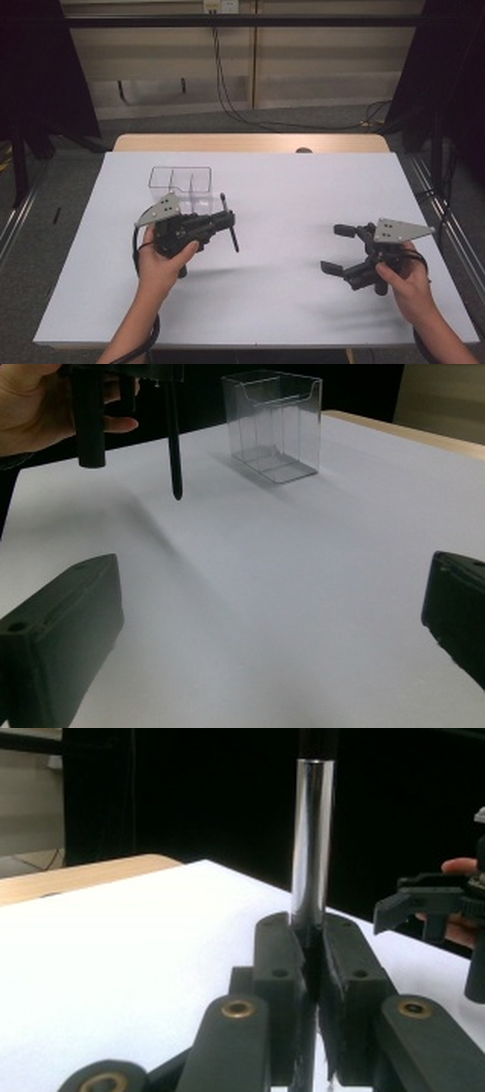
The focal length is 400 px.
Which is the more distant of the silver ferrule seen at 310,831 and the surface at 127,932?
Of the two, the silver ferrule seen at 310,831 and the surface at 127,932, the farther is the surface at 127,932.

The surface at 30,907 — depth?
The surface at 30,907 is at a depth of 390 millimeters.

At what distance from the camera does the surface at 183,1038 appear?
The distance between the lens and the surface at 183,1038 is 272 millimeters.

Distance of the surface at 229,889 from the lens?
The camera sees the surface at 229,889 at a depth of 549 millimeters.

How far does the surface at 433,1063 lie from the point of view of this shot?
The distance from the camera to the surface at 433,1063 is 53 millimeters.

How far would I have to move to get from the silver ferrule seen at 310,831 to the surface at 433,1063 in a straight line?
The distance separating the silver ferrule seen at 310,831 and the surface at 433,1063 is roughly 53 millimeters.

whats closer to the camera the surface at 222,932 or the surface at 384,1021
Between the surface at 222,932 and the surface at 384,1021, the one closer to the camera is the surface at 384,1021.

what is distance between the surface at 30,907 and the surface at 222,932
Measured point to point, the surface at 30,907 and the surface at 222,932 are 187 millimeters apart.

